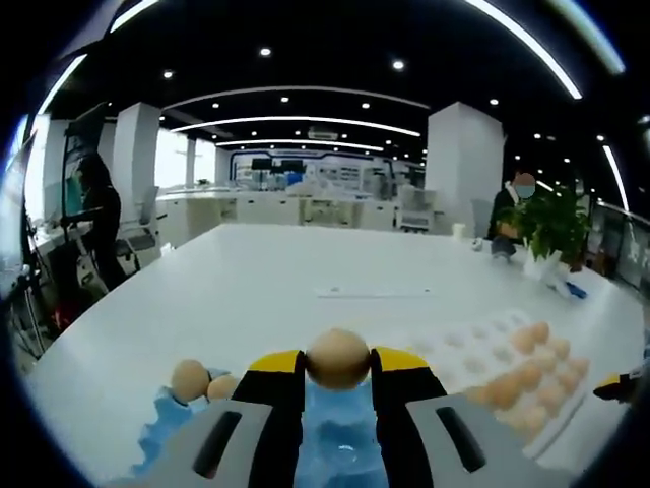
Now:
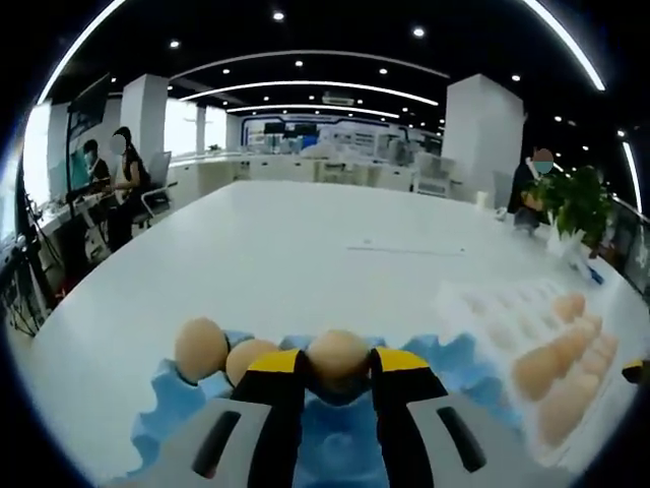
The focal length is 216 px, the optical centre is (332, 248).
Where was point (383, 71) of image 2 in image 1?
[366, 105]
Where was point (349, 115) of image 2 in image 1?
[334, 149]
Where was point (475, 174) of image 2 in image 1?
[457, 203]
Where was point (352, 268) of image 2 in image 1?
[317, 315]
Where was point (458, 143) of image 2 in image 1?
[440, 173]
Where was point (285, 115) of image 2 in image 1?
[273, 150]
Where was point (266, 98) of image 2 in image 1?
[254, 133]
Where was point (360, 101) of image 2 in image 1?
[344, 135]
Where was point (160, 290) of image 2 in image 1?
[156, 330]
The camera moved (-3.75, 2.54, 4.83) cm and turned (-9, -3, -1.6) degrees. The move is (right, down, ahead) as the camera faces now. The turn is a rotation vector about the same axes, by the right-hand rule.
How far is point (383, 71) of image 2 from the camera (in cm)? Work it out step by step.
In image 1: (366, 105)
Lens distortion: too large to triangulate
Estimated depth ~ 307.3 cm
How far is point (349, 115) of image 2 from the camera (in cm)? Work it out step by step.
In image 1: (334, 149)
Lens distortion: too large to triangulate
Estimated depth ~ 528.5 cm
